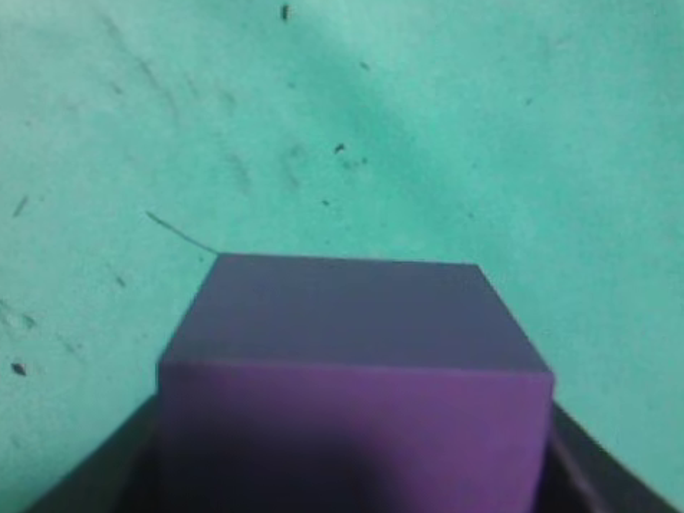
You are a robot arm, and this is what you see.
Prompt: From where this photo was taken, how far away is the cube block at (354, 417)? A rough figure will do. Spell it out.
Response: nine centimetres

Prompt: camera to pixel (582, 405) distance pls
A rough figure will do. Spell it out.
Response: seventeen centimetres

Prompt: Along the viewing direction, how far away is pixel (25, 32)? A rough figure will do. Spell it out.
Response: fifteen centimetres

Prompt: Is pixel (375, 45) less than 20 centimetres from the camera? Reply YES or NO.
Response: YES

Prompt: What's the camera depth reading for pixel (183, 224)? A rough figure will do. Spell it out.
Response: sixteen centimetres

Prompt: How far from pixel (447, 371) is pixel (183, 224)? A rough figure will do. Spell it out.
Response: eight centimetres

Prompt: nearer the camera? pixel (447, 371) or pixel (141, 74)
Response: pixel (447, 371)

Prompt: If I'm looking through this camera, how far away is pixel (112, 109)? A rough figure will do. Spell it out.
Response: fifteen centimetres

